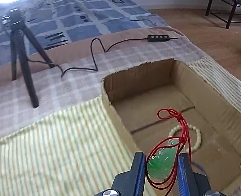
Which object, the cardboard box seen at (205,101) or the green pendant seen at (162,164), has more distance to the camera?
the cardboard box
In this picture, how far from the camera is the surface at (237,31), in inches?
60.5 in
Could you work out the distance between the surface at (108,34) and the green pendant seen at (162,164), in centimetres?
53.9 cm
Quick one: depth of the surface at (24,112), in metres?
0.362 m
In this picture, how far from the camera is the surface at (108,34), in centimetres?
58.9 cm
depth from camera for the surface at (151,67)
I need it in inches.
14.2 in
